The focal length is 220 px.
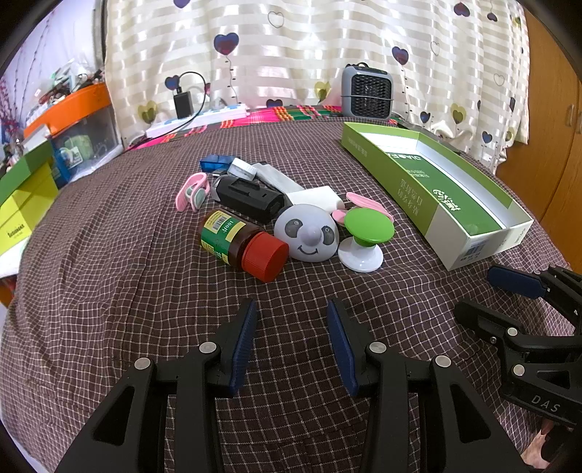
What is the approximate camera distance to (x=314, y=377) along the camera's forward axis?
0.322 ft

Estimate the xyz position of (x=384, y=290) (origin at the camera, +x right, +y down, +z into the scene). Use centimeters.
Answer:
(5.9, 2.7, 13.1)

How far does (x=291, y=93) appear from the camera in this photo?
508 mm

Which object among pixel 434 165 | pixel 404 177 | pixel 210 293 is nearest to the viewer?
pixel 210 293

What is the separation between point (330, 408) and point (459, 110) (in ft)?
2.890

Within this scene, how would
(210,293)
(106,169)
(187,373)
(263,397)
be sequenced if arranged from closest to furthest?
1. (187,373)
2. (263,397)
3. (210,293)
4. (106,169)

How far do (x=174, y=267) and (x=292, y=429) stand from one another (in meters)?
0.130

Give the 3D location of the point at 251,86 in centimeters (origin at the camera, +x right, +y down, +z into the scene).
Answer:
(-10.1, -42.3, 47.3)

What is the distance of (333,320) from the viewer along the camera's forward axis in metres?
0.101

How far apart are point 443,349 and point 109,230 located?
0.304 meters

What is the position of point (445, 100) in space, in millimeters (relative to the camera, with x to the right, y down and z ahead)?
(525, -495, 498)

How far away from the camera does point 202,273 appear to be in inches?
5.67

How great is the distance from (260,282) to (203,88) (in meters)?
0.579

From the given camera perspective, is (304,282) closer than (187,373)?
No

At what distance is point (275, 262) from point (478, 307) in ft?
0.428

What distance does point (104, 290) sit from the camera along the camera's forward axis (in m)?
0.128

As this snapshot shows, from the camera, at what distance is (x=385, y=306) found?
0.404 ft

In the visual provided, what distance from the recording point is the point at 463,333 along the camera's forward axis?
0.344 ft

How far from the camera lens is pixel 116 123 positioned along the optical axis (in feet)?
1.237

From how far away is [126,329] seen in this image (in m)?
0.105

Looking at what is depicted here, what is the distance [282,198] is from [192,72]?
521 mm

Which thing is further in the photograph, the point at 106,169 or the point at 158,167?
the point at 106,169

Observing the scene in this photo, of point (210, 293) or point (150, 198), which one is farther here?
point (150, 198)
